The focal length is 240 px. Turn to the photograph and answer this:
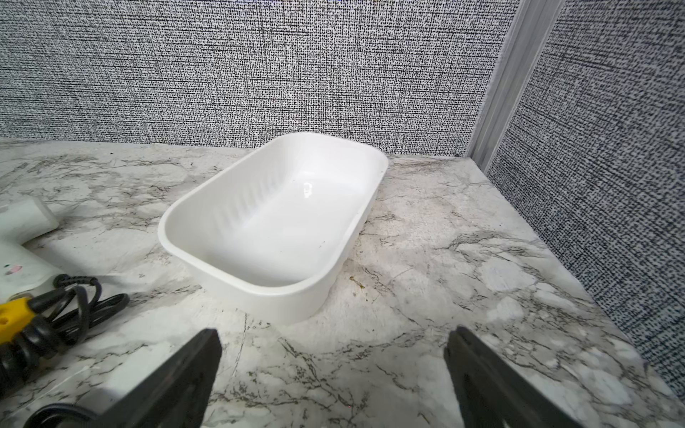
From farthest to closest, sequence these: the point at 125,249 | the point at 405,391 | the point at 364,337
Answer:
the point at 125,249
the point at 364,337
the point at 405,391

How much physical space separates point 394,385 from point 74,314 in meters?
0.25

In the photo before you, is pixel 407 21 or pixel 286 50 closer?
pixel 407 21

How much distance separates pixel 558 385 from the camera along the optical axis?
0.565 ft

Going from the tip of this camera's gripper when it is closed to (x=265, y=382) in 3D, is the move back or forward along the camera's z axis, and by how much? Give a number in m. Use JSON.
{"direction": "forward", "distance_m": 0.075}

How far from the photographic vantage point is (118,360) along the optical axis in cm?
17.8

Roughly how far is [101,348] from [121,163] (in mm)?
332

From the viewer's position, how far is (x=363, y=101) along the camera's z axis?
1.342 feet

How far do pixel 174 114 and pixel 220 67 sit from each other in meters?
0.13

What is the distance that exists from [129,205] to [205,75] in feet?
0.77

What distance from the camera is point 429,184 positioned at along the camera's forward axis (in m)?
0.38

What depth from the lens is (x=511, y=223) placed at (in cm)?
30.9

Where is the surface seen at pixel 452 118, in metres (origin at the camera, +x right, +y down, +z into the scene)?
(0.207, -0.146, 0.417)

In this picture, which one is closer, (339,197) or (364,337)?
(364,337)

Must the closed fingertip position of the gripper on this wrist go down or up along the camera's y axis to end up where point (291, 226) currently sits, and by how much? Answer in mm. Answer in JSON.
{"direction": "up", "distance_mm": 29}

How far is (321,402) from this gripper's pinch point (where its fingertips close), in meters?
0.10

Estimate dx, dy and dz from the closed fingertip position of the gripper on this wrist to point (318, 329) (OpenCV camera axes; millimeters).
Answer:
(-14, 44, 103)

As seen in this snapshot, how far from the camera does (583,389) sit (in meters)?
0.17

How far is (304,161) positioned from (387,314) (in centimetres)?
25.6

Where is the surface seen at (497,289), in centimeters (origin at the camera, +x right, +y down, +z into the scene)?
(15.9, 7.4, 23.1)

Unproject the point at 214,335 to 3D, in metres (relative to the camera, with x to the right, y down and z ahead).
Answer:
(-0.046, 0.046, 0.093)

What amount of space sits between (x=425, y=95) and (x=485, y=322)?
0.33m

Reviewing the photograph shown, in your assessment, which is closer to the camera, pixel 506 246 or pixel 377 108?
pixel 506 246

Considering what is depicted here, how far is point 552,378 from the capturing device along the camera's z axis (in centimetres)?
17.5

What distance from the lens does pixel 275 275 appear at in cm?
23.9

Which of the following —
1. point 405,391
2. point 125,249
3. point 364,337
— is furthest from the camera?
point 125,249

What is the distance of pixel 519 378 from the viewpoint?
67 mm
